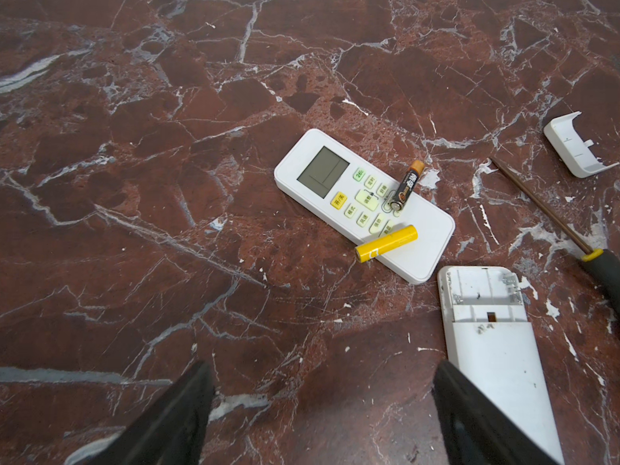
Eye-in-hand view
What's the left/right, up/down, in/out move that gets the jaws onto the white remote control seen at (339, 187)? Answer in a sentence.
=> The move is 0.014 meters to the right, 0.022 meters up and 0.128 meters forward.
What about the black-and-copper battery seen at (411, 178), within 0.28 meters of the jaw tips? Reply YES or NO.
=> YES
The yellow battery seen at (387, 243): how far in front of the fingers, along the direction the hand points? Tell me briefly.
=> 0.091 meters in the pointing direction.
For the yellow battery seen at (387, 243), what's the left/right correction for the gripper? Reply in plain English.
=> For the yellow battery seen at (387, 243): 0.044 meters to the right.
